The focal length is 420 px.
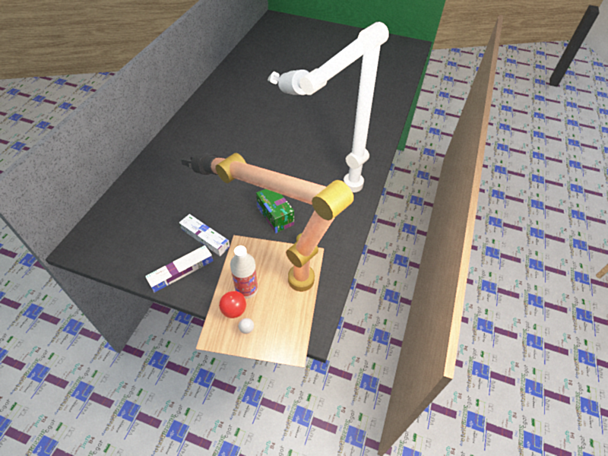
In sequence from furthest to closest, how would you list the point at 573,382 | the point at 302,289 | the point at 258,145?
the point at 573,382, the point at 258,145, the point at 302,289

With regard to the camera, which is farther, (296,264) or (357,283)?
(357,283)

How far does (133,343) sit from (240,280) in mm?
1045

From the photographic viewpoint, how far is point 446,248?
145.8cm

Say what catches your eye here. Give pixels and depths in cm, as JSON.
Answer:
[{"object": "ball", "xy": [245, 325], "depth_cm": 114.1}, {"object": "box", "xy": [204, 235], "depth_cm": 133.4}]

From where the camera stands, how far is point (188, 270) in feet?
4.172

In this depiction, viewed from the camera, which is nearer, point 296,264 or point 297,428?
point 296,264

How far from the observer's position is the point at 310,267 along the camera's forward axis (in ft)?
4.158

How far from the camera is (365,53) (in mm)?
1127

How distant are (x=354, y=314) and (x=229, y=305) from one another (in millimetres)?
1012

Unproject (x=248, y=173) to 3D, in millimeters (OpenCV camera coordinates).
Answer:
(-143, -141, 1094)

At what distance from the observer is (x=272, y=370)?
6.096 ft

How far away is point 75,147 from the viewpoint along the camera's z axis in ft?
4.254

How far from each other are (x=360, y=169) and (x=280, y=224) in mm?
339

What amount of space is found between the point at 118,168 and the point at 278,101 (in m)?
0.721

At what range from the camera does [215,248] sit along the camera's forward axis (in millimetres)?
1309

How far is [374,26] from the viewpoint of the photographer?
1080 mm

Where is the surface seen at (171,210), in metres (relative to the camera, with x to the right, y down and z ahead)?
(-0.454, -0.061, 1.442)
